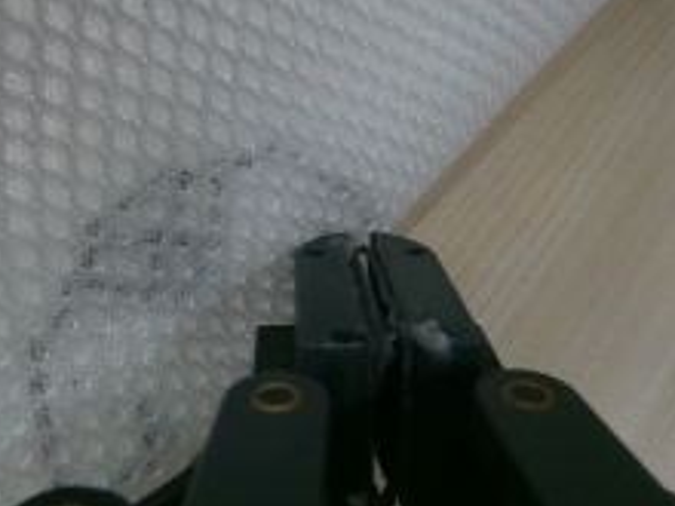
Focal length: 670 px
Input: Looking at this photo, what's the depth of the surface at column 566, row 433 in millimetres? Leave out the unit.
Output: 61
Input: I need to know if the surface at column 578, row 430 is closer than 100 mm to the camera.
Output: yes
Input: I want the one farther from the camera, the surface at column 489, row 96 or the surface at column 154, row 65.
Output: surface at column 489, row 96
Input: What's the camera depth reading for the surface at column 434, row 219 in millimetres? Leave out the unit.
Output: 118
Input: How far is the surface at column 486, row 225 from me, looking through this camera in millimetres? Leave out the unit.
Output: 124
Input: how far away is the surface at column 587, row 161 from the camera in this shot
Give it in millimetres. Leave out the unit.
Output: 133
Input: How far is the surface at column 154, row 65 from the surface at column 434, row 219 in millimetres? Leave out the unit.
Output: 54
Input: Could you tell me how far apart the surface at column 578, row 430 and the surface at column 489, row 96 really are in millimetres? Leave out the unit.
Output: 77
